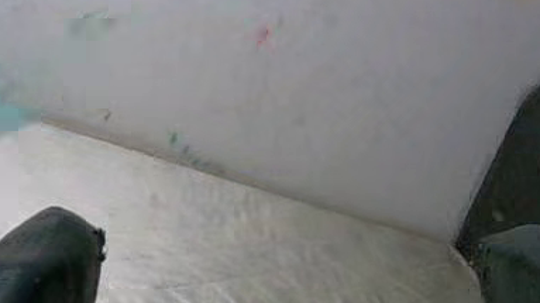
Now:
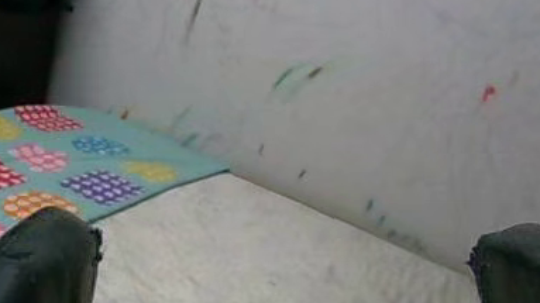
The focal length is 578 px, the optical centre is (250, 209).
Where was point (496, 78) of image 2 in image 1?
[268, 21]
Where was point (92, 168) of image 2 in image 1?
out of view
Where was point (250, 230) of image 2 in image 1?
[75, 171]
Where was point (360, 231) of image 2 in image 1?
[169, 162]
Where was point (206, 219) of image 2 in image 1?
[31, 165]
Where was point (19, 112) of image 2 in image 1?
out of view
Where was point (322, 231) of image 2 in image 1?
[137, 165]
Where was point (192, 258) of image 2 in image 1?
[31, 201]
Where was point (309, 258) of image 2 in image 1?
[133, 189]
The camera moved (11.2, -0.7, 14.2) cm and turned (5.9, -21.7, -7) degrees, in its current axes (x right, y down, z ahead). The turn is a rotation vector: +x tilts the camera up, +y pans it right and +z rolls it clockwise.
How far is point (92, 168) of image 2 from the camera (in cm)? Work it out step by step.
Same point in image 1: out of view, so can't triangulate
Depth by eye: about 118.3 cm
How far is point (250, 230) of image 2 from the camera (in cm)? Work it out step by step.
Same point in image 1: (75, 171)
Lens distortion: small
Without the rotation = (75, 171) rotated by (-5.9, 21.7, 7) degrees = (301, 224)
Shift in x = 301 - 250 = 51 px
Pixels from centre = 301 - 250 = 51 px
Depth = (focal length * move right - pixels from centre * move ahead) / shift = (578 * 11.2 - 51 * 14.2) / 51 = (6473.6 - 724.2) / 51 = 5749.4 / 51 = 112.7 cm
